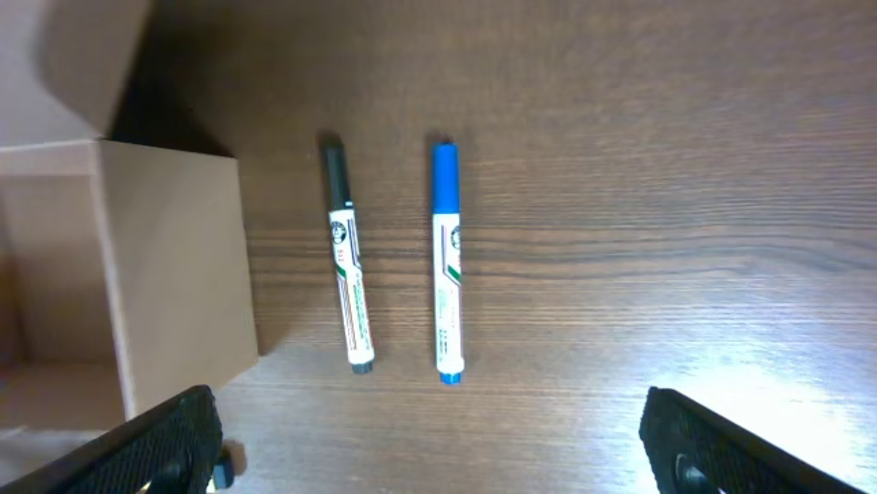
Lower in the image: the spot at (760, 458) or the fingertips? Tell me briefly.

In the image, the spot at (760, 458) appears lower than the fingertips.

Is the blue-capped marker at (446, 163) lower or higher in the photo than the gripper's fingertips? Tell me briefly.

In the photo, the blue-capped marker at (446, 163) appears higher than the gripper's fingertips.

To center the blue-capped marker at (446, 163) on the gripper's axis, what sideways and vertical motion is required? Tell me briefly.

5 mm right and 9 mm up should do it.

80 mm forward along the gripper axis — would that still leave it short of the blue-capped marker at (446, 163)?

Yes.

